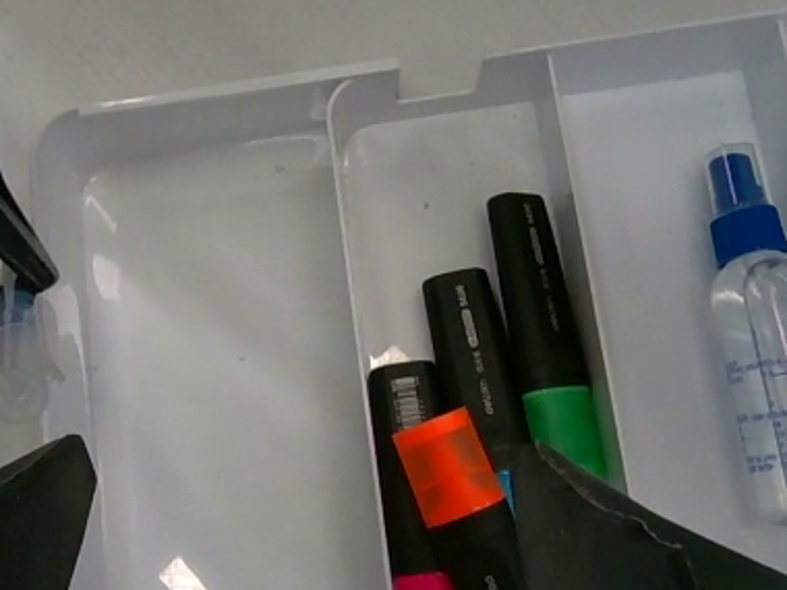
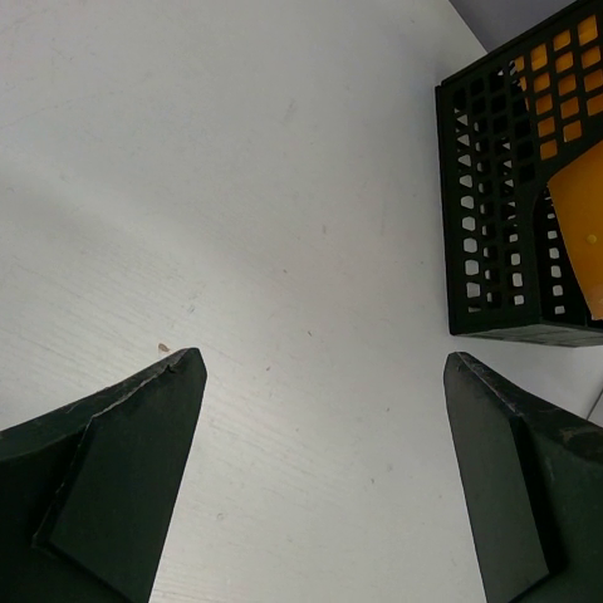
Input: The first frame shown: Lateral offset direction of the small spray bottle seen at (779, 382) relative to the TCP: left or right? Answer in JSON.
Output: {"estimate": "right"}
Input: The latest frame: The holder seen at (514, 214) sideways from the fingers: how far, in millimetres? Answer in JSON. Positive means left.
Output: {"left_mm": -165}
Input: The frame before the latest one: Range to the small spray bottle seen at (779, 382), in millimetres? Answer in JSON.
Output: {"estimate_mm": 261}
